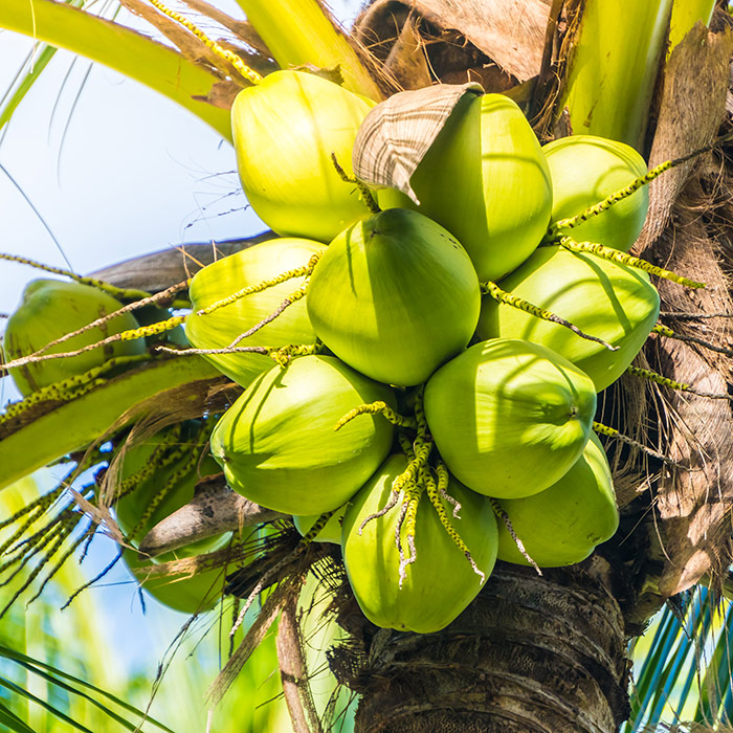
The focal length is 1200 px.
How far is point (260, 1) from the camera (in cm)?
177.2
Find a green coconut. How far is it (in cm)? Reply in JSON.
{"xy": [486, 184], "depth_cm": 141.3}
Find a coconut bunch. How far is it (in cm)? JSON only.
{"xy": [425, 335], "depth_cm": 134.4}
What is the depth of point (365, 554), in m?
1.397
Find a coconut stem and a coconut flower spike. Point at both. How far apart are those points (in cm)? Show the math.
Coconut stem: at (117, 313), depth ≈ 145.6 cm
Coconut flower spike: at (625, 261), depth ≈ 141.1 cm
Offset across the image ≈ 61.2 cm
Depth offset = 145.6 − 141.1 = 4.5 cm
Straight-line distance = √(offset across the image² + depth offset²) = √(61.2² + 4.5²) = 61.4 cm
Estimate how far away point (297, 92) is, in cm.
153.5
